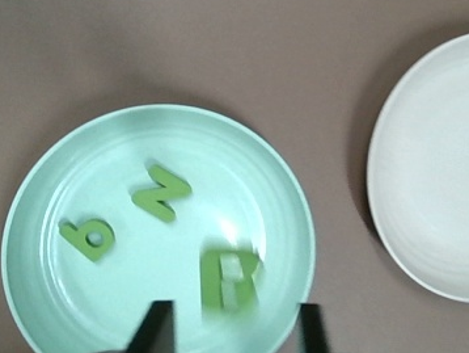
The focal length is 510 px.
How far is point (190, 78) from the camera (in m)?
0.337
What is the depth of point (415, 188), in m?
0.370
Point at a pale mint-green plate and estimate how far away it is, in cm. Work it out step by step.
Position in the image: (41, 227)
Endpoints: (10, 209), (310, 291)
Size in pixels = sqrt((310 - 10)^2 + (291 - 209)^2) = 311 px
True size: about 19.5 cm
Depth = focal length * true size / size in pixels = 510 * 19.5 / 311 = 32.0 cm
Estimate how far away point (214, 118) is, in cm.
32.0
